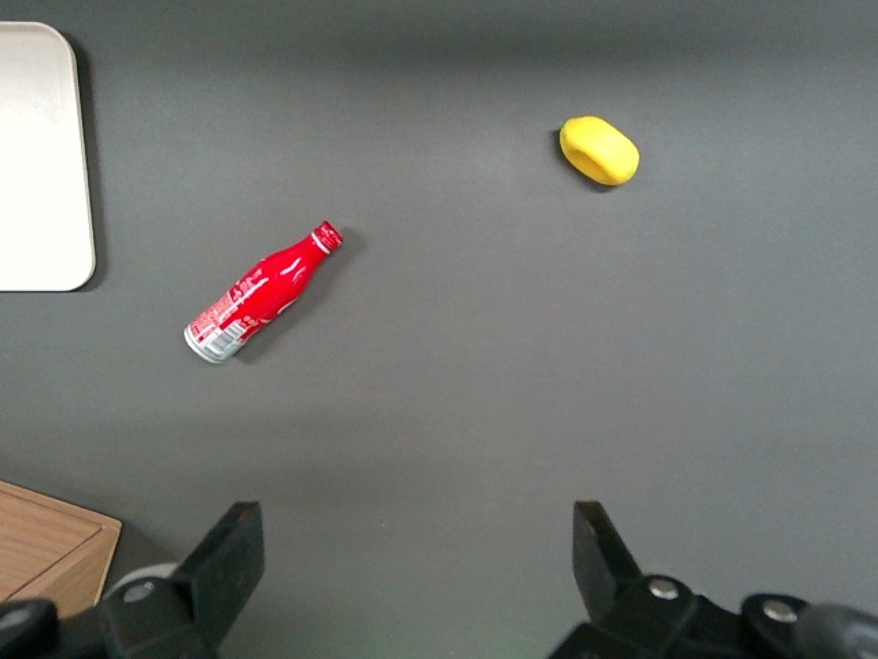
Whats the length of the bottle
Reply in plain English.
The overall length of the bottle works out to 19.3 centimetres.
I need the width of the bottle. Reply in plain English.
The true width of the bottle is 5.2 centimetres.
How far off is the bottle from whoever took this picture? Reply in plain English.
The camera depth at the bottle is 52.6 centimetres.
